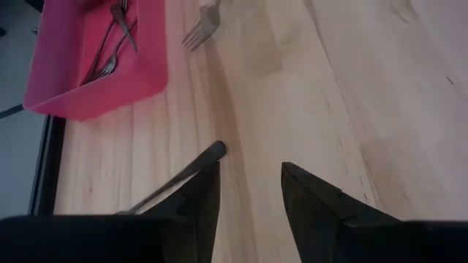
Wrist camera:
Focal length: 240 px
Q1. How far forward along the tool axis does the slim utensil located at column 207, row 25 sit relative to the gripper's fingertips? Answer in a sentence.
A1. The axial distance from the jaws to the slim utensil located at column 207, row 25 is 26.1 cm.

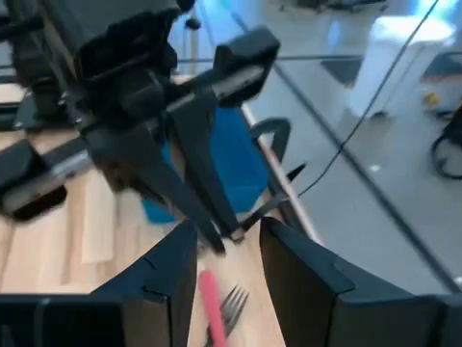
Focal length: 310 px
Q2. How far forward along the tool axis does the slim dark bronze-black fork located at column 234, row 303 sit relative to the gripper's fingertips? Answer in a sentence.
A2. The axial distance from the jaws to the slim dark bronze-black fork located at column 234, row 303 is 20.5 cm.

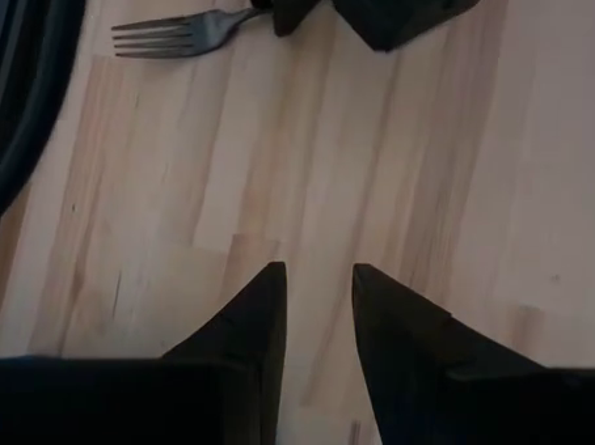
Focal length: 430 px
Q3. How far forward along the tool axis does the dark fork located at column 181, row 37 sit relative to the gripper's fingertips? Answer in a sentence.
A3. The axial distance from the jaws to the dark fork located at column 181, row 37 is 17.8 cm.

